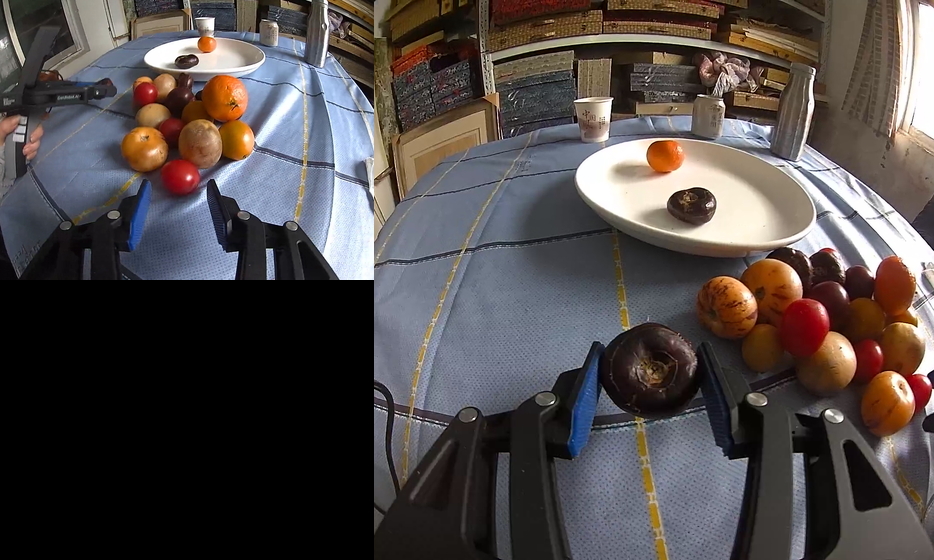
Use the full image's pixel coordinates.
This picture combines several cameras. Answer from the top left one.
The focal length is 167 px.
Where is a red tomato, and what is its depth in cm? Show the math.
Pixel: (180, 177)
Opposite edges: (162, 181), (199, 174)
Apparent size = √((199 − 162)² + (181 − 174)²) = 38 px
Real size ≈ 3.0 cm
Depth = focal length × real size ÷ apparent size = 167 × 3.0 ÷ 38 = 13.2 cm
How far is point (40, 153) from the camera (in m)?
0.20
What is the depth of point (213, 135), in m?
0.14
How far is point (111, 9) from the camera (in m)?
1.13
